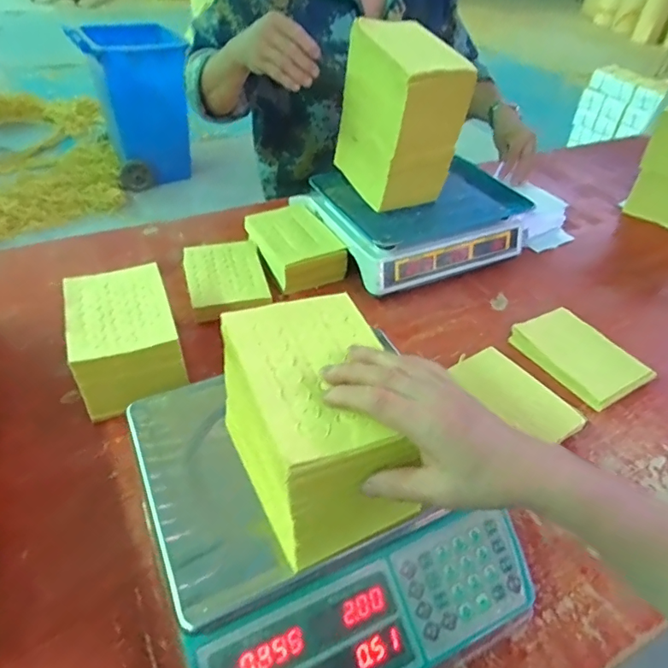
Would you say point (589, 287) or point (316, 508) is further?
point (589, 287)

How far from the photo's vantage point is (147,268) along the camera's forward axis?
651 millimetres

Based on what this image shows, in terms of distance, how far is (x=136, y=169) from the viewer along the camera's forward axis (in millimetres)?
2655

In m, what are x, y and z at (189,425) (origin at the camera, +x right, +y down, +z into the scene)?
(-0.152, 0.096, 0.525)

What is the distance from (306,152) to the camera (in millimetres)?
1039

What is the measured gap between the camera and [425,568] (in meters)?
0.433

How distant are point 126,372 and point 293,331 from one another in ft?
0.807

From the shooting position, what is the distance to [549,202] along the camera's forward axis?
3.094 ft

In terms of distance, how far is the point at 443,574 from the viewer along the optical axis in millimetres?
436

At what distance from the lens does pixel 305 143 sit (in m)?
1.032

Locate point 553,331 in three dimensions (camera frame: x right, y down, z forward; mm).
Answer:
(315, -3, 715)

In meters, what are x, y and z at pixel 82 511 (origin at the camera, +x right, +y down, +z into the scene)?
(-0.262, 0.185, 0.520)

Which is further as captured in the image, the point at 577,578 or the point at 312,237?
the point at 312,237

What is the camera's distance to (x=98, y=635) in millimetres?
439

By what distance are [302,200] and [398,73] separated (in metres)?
0.313

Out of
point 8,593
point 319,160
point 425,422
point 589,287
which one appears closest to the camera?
point 425,422

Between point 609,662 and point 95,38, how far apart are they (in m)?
2.665

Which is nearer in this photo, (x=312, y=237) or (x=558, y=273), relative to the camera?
(x=312, y=237)

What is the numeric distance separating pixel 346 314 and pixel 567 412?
0.358 metres

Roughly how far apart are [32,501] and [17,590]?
0.088 meters

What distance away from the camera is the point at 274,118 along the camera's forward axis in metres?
1.028

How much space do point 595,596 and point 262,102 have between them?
38.68 inches

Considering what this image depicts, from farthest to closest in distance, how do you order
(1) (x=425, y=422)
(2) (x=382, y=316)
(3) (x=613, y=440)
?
(2) (x=382, y=316), (3) (x=613, y=440), (1) (x=425, y=422)
